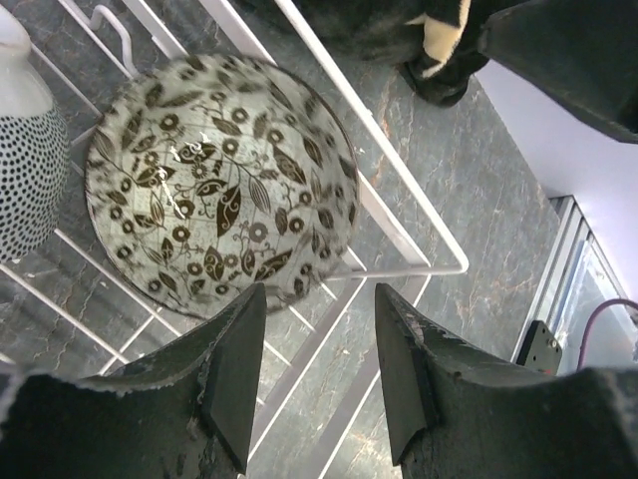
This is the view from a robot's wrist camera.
The actual distance between the surface at (36, 286) and the surface at (21, 113) is close to 13 cm.
Going straight from the surface at (178, 208) to the surface at (74, 31) covers 13 cm.
Seen from the camera, of the surface at (441, 439) and the surface at (555, 457) the further one is the surface at (441, 439).
